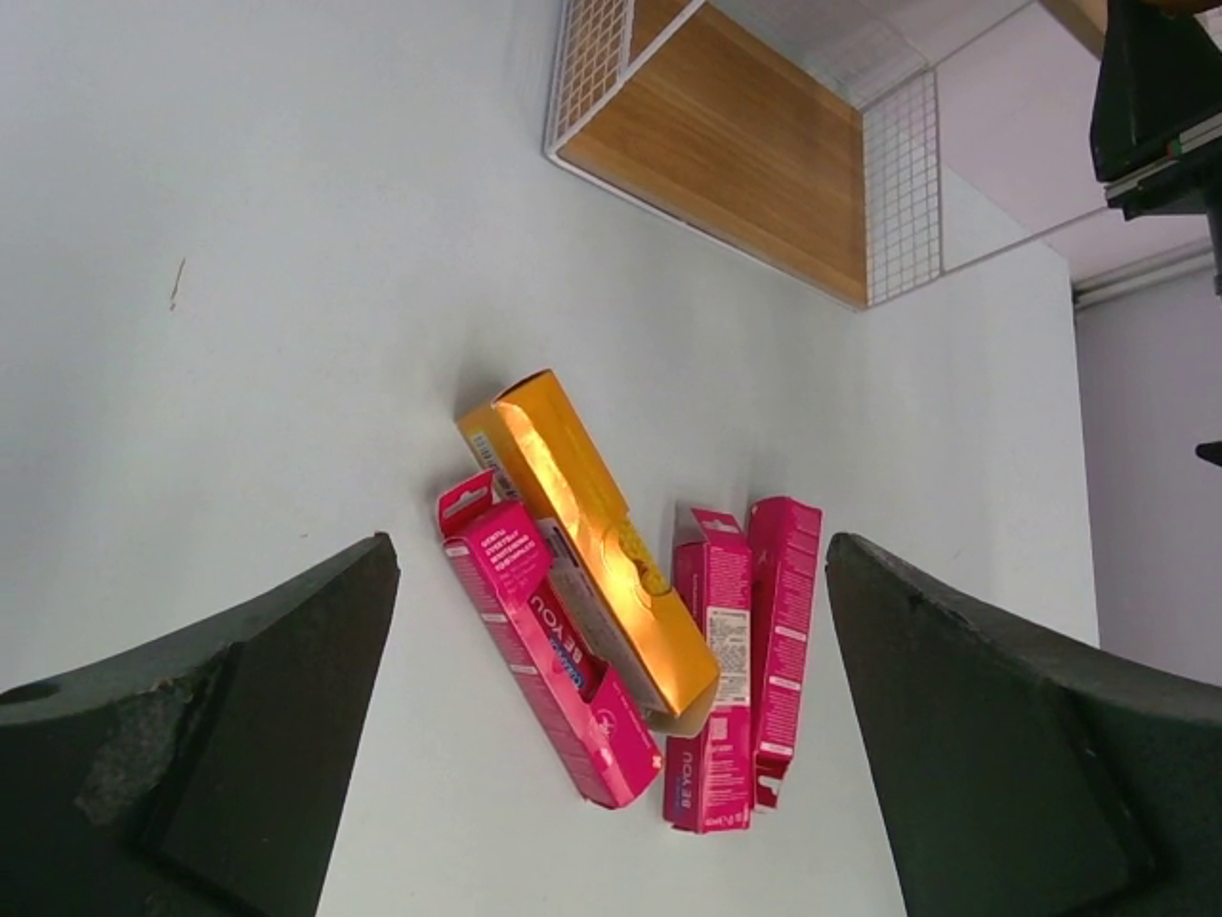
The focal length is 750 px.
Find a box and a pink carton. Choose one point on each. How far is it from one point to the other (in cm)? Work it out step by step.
Box: at (527, 434), depth ≈ 35.6 cm
Pink carton: at (493, 545), depth ≈ 35.3 cm
Difference in the image plane ≈ 5.5 cm
Depth difference = 35.6 − 35.3 = 0.3 cm
Total distance = √(difference in the image plane² + depth difference²) = √(5.5² + 0.3²) = 5.5 cm
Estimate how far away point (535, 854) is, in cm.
37.4
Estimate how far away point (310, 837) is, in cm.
10.9
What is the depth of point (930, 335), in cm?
67.3
